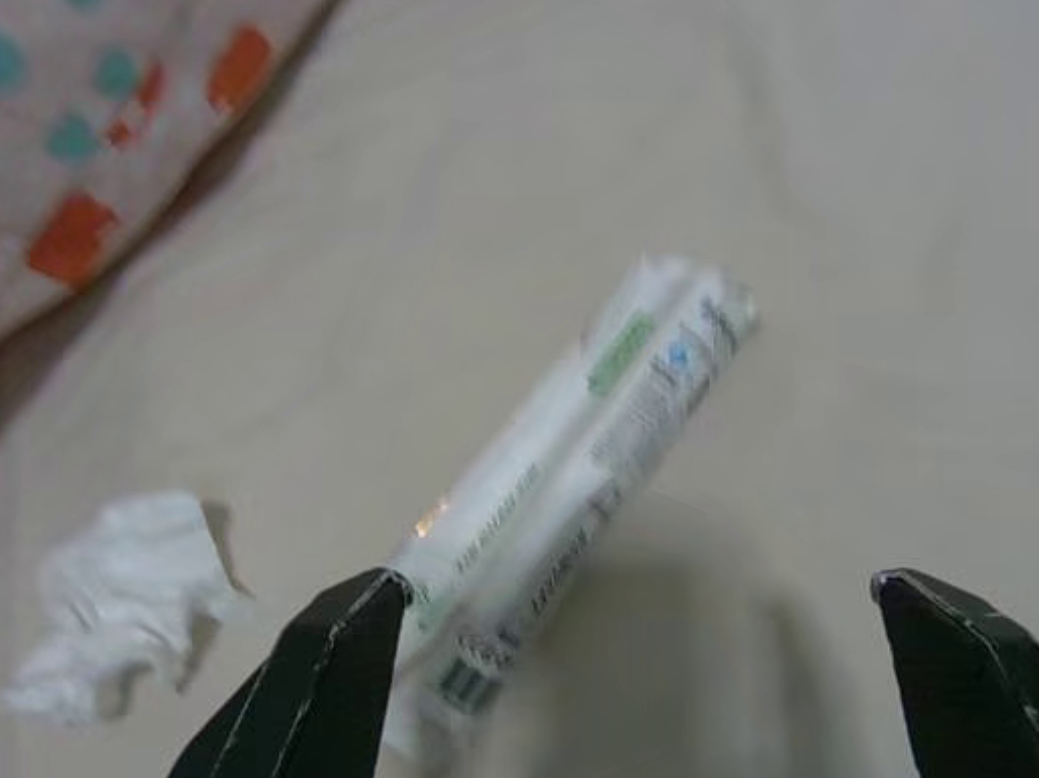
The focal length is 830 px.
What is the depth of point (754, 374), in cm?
21.7
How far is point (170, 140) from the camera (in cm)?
25.9
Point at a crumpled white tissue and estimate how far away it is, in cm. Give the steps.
Pixel: (116, 601)
Endpoints: (25, 657), (222, 558)
Size in pixels = sqrt((222 - 25)^2 + (657 - 558)^2) = 220 px
True size: about 5.8 cm
Distance from the camera = focal length * true size / size in pixels = 830 * 5.8 / 220 = 21.9 cm
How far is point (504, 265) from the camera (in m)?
0.243
